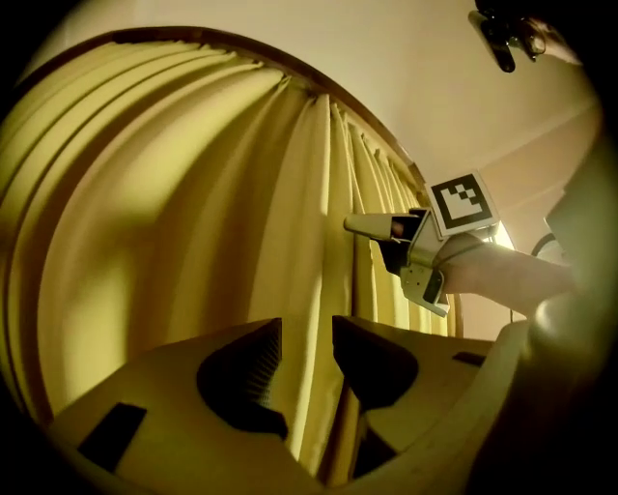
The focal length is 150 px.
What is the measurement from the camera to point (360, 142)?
0.724 metres

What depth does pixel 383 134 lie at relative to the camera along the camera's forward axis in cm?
77.8

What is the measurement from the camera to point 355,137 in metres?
0.742

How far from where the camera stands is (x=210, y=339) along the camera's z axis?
56 millimetres

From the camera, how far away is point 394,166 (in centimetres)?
98.0

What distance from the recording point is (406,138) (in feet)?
2.682

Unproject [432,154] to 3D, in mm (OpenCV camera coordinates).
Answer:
(1028, -757, 864)

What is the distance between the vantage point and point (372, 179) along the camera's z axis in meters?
0.605

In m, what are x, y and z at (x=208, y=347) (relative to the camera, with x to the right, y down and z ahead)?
(-0.044, 0.045, 0.049)

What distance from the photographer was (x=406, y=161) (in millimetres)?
903

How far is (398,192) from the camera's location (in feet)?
2.767
